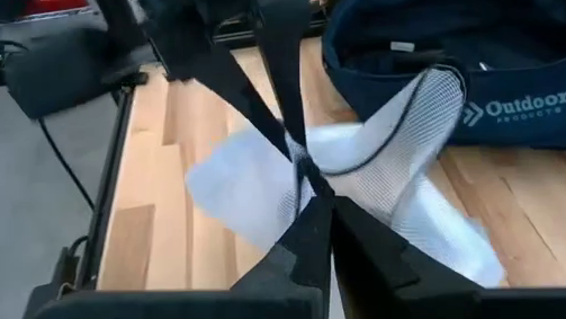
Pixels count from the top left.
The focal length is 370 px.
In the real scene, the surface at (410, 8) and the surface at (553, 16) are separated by 21.0 cm, point to point.
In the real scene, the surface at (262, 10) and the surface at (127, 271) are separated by 31.9 cm, point to point.
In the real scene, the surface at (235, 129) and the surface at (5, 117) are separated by 213.7 cm, point to point.
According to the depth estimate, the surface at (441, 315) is 4.2 cm from the camera.
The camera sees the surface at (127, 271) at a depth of 37.8 cm.
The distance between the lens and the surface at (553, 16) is 52.1 cm.
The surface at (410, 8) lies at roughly 56.1 cm from the camera.
